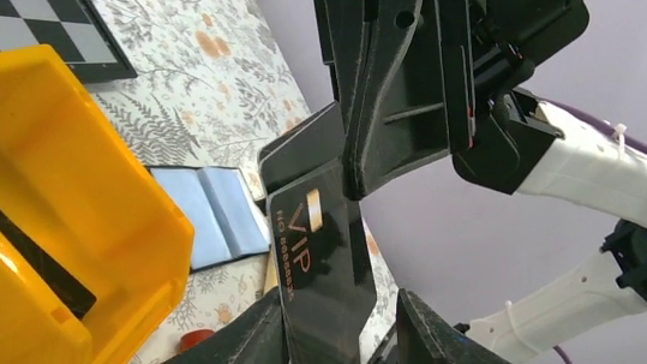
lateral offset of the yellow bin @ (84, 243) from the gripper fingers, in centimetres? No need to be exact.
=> Left 18 centimetres
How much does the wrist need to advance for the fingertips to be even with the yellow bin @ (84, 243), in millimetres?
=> 124 millimetres
